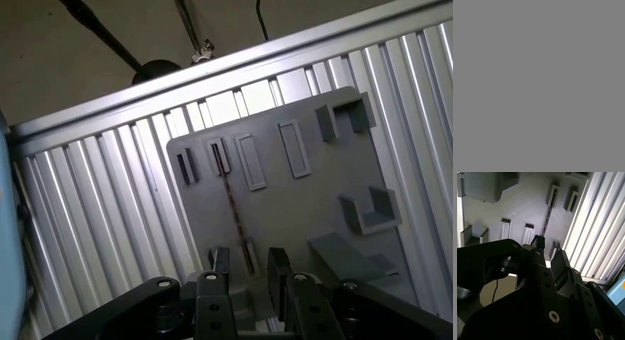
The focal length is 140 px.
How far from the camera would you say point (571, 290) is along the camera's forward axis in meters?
0.097

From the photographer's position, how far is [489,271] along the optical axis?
8.9 cm

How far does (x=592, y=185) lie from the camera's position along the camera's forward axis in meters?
0.250

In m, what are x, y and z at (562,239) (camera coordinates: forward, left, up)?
(0.297, -0.046, 0.036)

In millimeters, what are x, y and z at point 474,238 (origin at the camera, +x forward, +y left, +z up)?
(288, 137, 36)

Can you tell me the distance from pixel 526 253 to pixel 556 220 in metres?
0.184

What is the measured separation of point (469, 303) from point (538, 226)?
23.2 cm

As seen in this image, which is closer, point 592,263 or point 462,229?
point 462,229

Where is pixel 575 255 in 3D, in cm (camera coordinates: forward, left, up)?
(32.9, -8.2, 0.0)

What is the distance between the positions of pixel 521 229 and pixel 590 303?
0.227m

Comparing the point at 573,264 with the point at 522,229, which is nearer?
the point at 522,229

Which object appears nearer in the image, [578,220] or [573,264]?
[578,220]

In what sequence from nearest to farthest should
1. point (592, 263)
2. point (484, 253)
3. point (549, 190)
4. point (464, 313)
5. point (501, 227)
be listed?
1. point (464, 313)
2. point (484, 253)
3. point (549, 190)
4. point (501, 227)
5. point (592, 263)

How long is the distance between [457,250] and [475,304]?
0.033 m

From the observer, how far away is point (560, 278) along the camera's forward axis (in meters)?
0.120

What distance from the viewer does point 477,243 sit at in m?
0.281

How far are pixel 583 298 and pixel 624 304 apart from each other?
14.47 inches

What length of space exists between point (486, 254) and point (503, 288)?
0.308m

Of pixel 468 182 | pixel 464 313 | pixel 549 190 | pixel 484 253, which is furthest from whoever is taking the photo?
pixel 549 190

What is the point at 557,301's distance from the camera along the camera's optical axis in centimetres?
7.2

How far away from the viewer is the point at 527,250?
11.4 cm

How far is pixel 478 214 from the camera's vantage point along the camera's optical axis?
265 mm

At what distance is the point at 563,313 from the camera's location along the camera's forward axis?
7.1 centimetres
